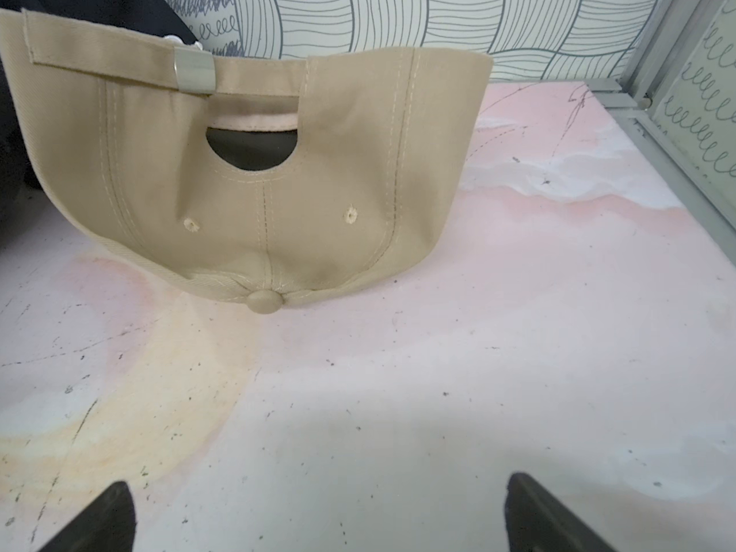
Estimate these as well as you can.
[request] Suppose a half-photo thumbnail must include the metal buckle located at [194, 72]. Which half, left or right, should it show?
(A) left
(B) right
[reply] (A) left
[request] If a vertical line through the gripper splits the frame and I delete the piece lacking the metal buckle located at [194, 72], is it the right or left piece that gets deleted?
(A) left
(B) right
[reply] (B) right
